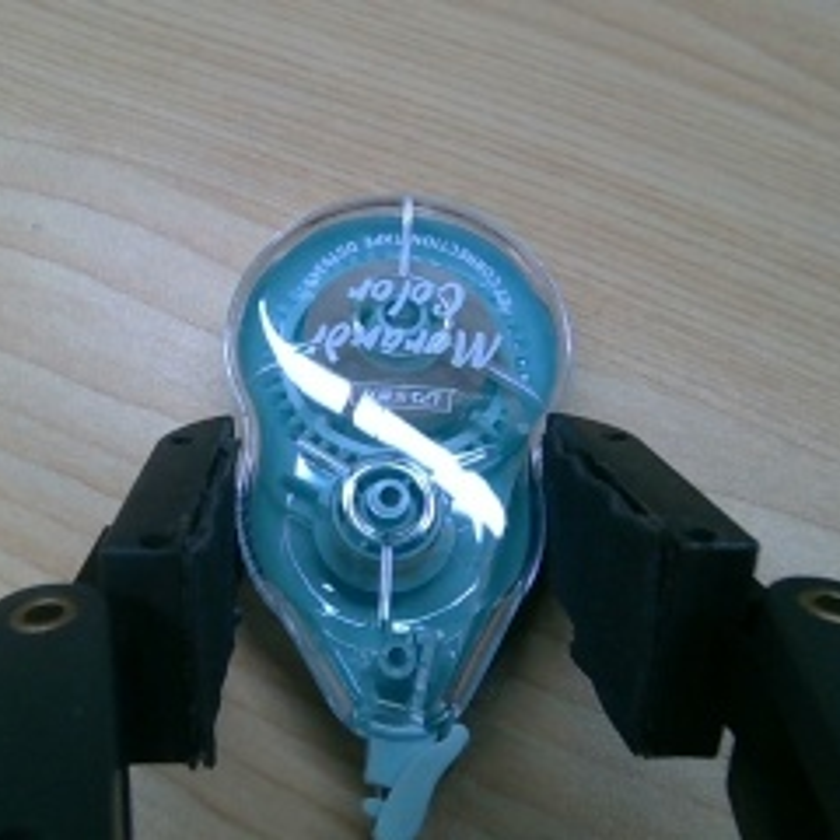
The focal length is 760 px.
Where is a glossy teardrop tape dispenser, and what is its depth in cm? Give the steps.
Position in the image: (400, 355)
Endpoints: (243, 493), (540, 540)
Size in pixels = sqrt((540 - 243)^2 + (540 - 493)^2) = 301 px
True size ≈ 3.5 cm
Distance from the camera = focal length * true size / size in pixels = 760 * 3.5 / 301 = 8.8 cm
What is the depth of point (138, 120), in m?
0.153
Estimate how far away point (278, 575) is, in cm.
8.4
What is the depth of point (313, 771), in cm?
9.8
